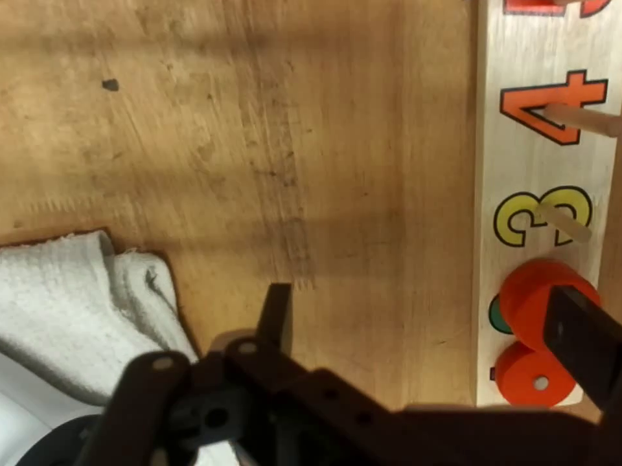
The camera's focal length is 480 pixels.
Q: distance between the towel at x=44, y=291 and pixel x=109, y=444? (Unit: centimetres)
14.5 cm
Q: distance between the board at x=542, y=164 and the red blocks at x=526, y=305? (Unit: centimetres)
5.8 cm
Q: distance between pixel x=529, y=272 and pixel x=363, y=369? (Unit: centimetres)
9.5 cm
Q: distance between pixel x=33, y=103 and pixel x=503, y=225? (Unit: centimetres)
20.0 cm
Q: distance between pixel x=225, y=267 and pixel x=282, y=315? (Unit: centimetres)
9.5 cm
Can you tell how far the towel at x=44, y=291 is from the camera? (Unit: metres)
0.207 m
